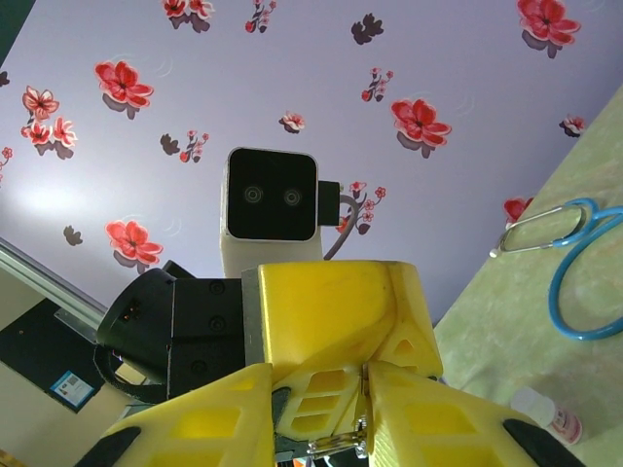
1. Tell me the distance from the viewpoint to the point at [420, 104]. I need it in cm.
68.4
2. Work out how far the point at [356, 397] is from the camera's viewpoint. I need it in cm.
10.2
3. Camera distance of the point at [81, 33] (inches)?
27.4
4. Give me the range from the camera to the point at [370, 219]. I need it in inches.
28.0
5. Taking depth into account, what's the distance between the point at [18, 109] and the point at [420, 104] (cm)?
75.9
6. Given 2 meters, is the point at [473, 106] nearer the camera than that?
Yes.
